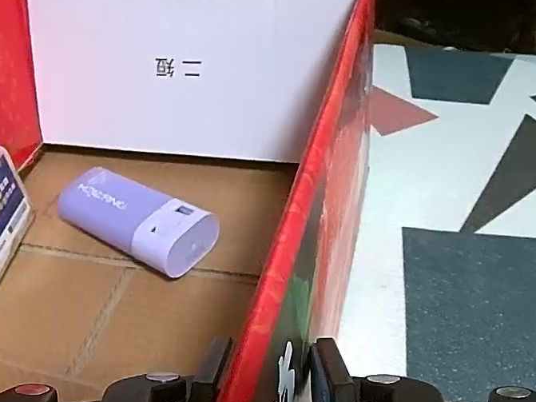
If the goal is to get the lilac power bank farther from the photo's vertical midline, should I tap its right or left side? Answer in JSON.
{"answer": "right"}

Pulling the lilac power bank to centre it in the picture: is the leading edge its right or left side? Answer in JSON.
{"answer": "right"}

